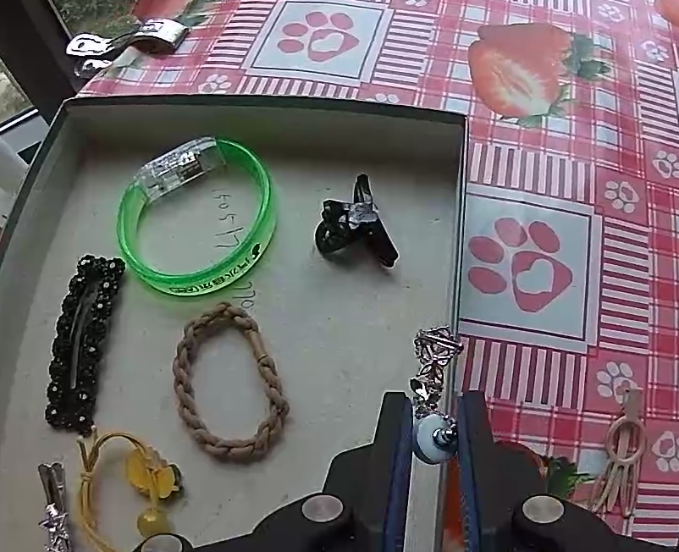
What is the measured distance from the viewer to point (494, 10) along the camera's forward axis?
0.949ft

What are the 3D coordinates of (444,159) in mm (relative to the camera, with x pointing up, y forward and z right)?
(54, 236, 48)

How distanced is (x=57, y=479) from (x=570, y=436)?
0.226 m

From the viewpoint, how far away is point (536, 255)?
0.739ft

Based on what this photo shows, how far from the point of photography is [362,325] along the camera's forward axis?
0.217 meters

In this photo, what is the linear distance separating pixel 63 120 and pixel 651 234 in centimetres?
31.2

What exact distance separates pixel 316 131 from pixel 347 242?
0.058m

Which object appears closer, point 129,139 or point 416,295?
point 416,295

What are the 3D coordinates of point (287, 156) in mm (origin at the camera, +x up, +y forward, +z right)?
(58, 251, -26)

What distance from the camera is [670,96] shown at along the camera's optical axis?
0.839 feet

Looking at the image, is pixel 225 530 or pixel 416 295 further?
pixel 416 295

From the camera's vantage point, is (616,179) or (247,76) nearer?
(616,179)

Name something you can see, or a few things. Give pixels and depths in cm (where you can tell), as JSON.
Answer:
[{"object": "silver clip", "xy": [59, 533], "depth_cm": 18.7}, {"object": "blue-white bead", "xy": [433, 438], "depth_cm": 12.0}, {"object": "grey tray", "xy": [262, 109], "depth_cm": 23.5}, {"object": "yellow hair tie", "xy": [140, 479]}, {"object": "green bangle", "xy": [196, 223]}, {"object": "black beaded clip", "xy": [85, 342], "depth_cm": 21.6}]

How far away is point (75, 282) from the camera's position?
9.01 inches

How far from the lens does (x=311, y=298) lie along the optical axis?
0.223 meters

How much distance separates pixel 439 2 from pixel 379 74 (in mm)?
75

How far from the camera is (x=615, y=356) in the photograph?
0.205 metres

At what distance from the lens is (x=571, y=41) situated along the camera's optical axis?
0.902 feet
